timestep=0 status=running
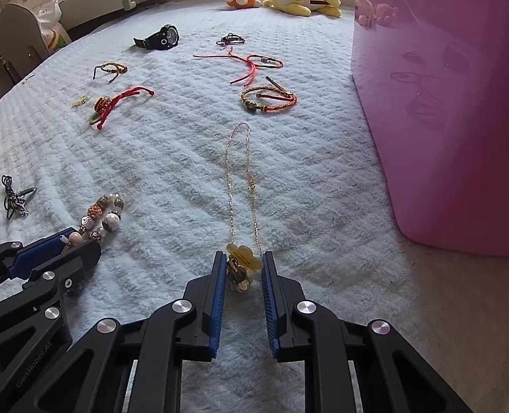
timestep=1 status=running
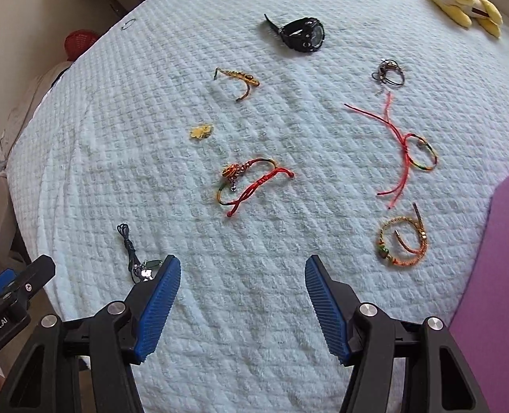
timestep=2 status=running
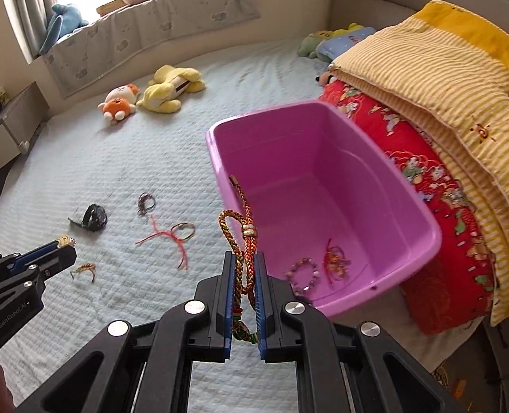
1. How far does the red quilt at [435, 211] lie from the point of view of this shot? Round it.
Approximately 28cm.
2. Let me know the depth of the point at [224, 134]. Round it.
Approximately 42cm.
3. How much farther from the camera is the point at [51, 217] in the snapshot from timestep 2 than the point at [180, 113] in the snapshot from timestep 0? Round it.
32cm.
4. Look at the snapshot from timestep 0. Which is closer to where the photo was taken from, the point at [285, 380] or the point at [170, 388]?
The point at [170, 388].
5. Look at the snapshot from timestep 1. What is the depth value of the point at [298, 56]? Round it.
Approximately 31cm.
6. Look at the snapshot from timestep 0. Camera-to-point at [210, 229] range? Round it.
Approximately 15cm.
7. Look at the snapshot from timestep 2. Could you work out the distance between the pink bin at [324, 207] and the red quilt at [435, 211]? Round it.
Approximately 25cm.
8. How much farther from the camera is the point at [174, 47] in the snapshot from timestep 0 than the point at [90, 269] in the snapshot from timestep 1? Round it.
12cm.
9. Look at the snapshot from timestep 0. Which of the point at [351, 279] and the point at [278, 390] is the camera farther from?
The point at [351, 279].
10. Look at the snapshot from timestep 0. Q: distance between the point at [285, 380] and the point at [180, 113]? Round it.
Approximately 24cm.
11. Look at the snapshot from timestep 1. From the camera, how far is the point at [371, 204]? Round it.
Approximately 23cm.
